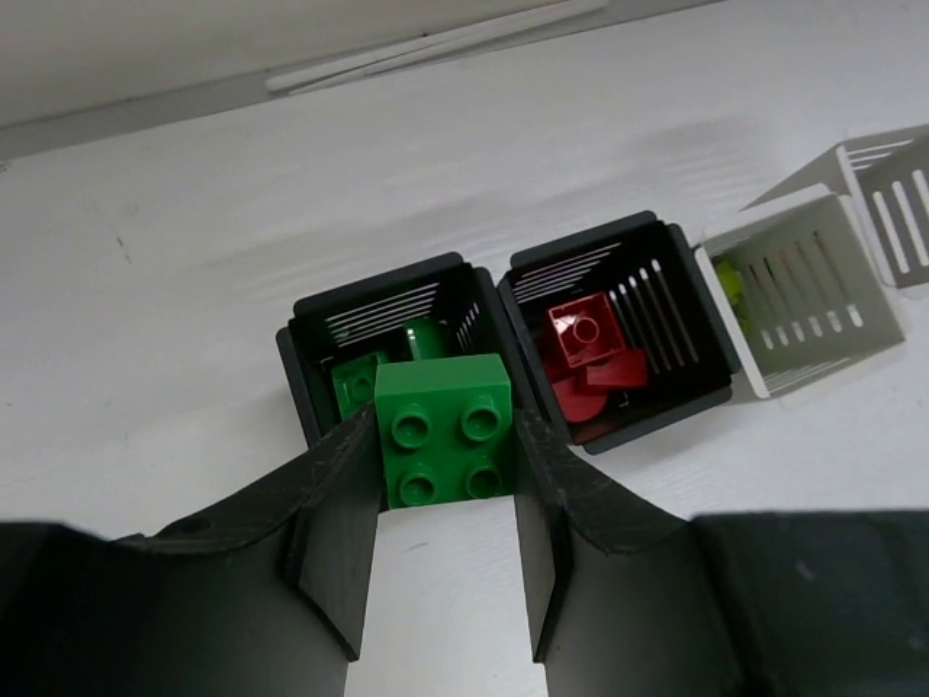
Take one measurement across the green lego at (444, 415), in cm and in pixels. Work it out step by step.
Physical span ≈ 3.6 cm
Endpoints: (437, 358), (455, 500)
Apparent span = sqrt((455 - 437)^2 + (500 - 358)^2) = 143 px
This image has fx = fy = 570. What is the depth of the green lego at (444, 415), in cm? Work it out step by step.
Distance = focal length * physical span / apparent span = 570 * 3.6 / 143 = 14.3 cm
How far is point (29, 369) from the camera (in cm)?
29.6
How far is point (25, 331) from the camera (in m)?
0.298
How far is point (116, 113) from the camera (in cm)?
33.1
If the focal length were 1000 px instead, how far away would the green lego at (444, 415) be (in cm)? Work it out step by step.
Distance = focal length * physical span / apparent span = 1000 * 3.6 / 143 = 25.2 cm
